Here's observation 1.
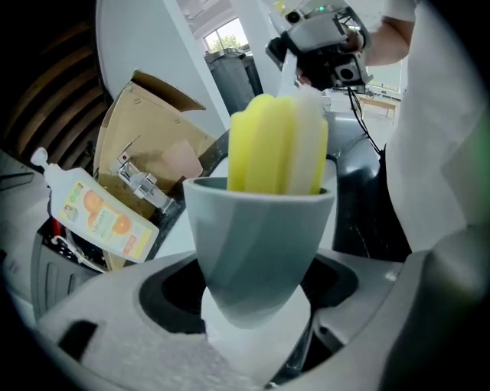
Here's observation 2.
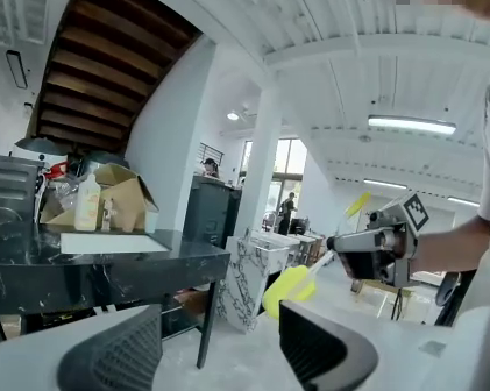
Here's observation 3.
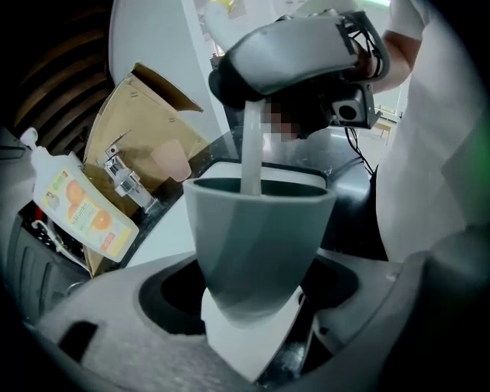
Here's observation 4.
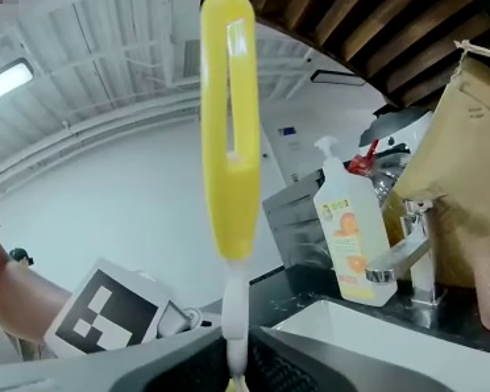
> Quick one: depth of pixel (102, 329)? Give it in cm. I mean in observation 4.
9.0 cm
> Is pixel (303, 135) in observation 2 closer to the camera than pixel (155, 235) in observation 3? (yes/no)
No
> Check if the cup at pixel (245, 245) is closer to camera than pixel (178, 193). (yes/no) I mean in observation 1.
Yes
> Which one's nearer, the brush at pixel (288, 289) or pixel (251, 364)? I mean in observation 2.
The brush at pixel (288, 289)
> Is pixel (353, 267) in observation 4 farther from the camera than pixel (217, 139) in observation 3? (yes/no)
No
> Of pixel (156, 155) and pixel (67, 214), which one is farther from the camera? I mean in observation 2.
Pixel (156, 155)
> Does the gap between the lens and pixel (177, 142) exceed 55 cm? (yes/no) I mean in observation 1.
No
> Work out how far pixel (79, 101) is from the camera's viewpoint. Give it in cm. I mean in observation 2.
155.1 cm
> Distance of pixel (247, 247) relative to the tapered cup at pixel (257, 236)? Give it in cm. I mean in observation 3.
0.8 cm
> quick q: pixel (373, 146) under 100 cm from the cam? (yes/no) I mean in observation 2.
No
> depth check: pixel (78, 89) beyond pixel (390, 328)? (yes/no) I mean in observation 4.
Yes
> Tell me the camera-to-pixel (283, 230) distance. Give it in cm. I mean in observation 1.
4.8 cm
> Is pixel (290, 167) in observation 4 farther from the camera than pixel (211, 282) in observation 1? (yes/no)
Yes
